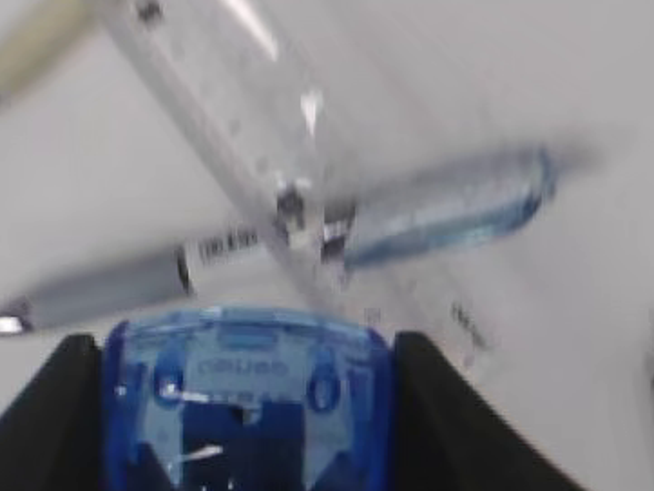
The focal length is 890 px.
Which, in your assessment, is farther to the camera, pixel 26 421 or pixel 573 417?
pixel 573 417

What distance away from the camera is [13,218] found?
0.704 ft

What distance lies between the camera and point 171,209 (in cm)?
21.2

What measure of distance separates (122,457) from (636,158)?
142 millimetres

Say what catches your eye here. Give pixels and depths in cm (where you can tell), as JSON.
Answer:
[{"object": "clear ruler", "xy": [191, 44]}, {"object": "blue pencil sharpener", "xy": [243, 457], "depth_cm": 10.6}]

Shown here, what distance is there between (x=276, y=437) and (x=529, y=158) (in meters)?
0.115

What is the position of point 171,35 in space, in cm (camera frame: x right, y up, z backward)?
(-3.4, 4.6, -19.1)

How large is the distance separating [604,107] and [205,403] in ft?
0.433

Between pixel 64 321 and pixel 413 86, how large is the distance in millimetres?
99

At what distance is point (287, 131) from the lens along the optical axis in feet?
0.640

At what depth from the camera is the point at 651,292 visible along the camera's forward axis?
8.27 inches

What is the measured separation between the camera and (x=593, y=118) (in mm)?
202

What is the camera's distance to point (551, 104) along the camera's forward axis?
202mm

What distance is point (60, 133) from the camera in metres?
0.209

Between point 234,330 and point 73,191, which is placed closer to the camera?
point 234,330

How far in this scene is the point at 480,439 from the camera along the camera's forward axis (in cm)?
9.2

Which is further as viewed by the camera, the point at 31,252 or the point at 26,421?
the point at 31,252

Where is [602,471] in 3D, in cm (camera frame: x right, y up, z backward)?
(6.3, -5.2, -21.9)
